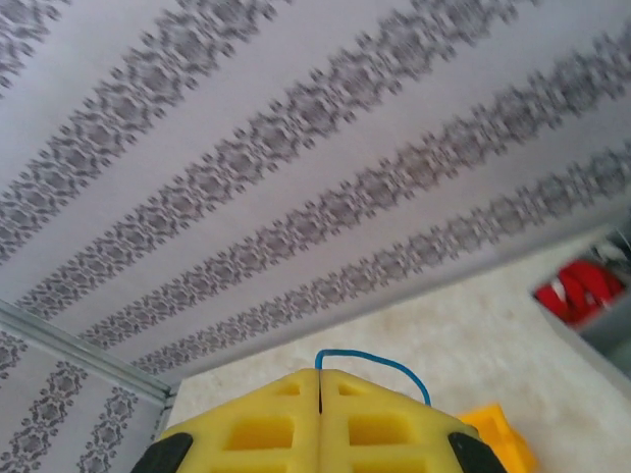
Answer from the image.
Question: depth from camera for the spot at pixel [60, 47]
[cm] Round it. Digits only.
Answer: 43

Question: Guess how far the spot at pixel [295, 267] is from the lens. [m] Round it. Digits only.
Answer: 0.64

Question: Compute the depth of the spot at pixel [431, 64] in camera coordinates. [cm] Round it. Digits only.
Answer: 41

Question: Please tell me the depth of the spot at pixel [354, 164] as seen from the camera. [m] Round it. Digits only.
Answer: 0.50

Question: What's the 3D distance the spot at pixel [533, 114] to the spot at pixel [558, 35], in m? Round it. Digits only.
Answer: 0.08

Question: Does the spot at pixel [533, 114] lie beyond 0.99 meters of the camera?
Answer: no

